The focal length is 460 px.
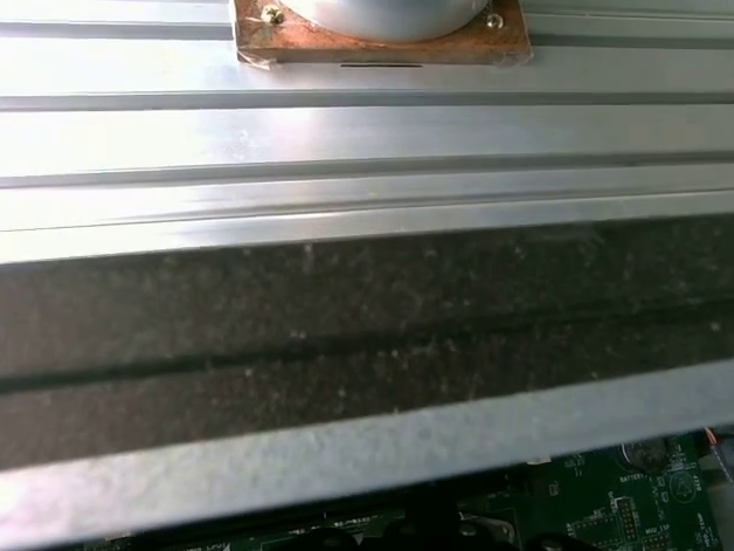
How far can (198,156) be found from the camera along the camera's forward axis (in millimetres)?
218

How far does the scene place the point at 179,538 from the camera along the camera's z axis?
0.156 m

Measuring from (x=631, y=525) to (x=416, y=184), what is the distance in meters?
0.176

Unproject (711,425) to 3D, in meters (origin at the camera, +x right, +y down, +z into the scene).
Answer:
(0.029, 0.013, 0.039)

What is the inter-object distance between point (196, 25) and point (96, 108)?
67 mm

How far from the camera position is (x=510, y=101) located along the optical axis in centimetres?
25.4

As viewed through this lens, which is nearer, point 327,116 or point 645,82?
point 327,116

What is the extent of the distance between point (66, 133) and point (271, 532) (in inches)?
7.61

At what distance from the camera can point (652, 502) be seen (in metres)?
0.189

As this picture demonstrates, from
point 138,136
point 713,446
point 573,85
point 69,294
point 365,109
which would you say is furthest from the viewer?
point 573,85

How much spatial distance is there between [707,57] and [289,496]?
0.370m

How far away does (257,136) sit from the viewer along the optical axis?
8.85 inches

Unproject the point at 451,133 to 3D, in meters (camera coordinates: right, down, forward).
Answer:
(0.044, -0.074, 0.243)

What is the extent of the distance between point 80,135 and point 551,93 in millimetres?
244

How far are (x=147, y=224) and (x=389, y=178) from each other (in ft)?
0.376

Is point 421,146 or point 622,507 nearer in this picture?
point 622,507

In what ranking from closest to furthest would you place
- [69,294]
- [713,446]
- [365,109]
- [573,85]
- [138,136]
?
[69,294] → [713,446] → [138,136] → [365,109] → [573,85]

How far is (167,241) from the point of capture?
0.205 m

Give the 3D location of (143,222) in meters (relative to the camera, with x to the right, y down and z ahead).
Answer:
(-0.100, -0.023, 0.206)

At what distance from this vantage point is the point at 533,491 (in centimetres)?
18.1

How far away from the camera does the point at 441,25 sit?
0.789 feet

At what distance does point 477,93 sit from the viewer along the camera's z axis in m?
0.252

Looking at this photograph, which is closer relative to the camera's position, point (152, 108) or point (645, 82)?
point (152, 108)
